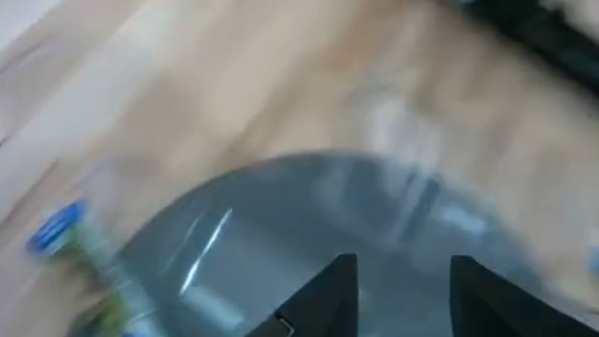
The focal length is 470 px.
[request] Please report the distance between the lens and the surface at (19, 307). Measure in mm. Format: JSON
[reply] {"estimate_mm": 283}
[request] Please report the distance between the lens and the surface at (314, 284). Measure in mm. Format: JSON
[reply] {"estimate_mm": 88}
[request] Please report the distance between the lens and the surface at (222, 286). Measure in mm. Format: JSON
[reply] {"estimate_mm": 307}
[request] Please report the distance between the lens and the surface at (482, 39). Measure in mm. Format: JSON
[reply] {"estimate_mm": 466}
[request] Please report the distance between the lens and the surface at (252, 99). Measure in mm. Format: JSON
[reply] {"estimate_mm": 376}
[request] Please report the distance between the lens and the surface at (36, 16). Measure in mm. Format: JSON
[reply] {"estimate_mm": 366}
